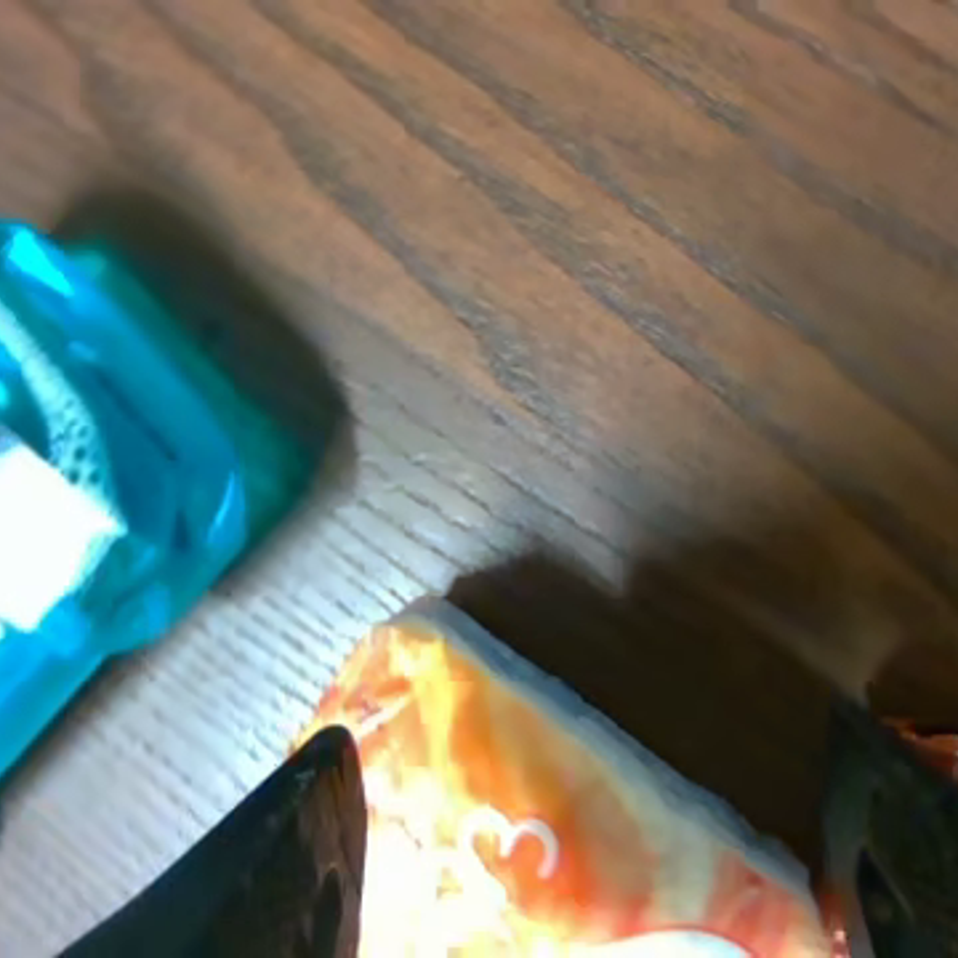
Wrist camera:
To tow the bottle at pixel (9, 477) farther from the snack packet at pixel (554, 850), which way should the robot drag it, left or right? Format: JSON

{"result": "left"}

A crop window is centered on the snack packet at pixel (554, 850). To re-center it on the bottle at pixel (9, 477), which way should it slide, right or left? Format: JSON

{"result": "left"}

